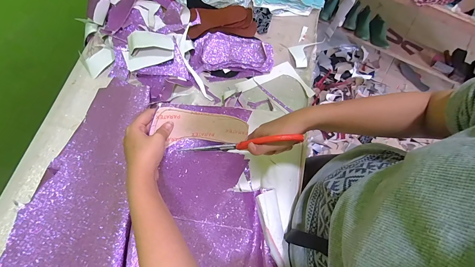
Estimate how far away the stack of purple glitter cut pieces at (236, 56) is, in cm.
61.3
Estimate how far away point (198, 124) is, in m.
0.382
